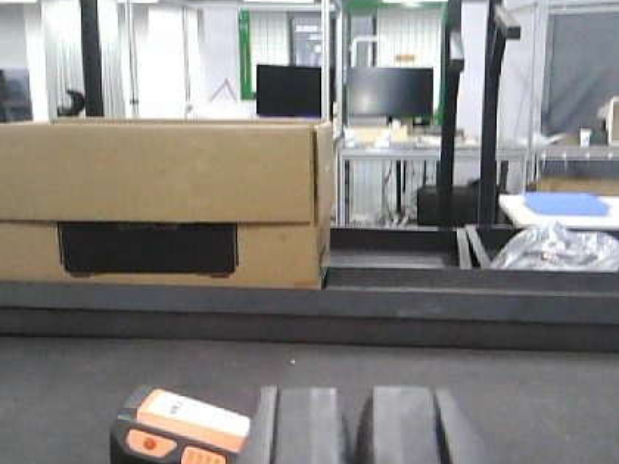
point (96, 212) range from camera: 41 inches
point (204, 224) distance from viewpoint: 41 inches
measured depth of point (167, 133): 39 inches
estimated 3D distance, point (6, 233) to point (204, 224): 11 inches
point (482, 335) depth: 38 inches
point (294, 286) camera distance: 41 inches
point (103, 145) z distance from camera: 40 inches
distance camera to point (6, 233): 42 inches
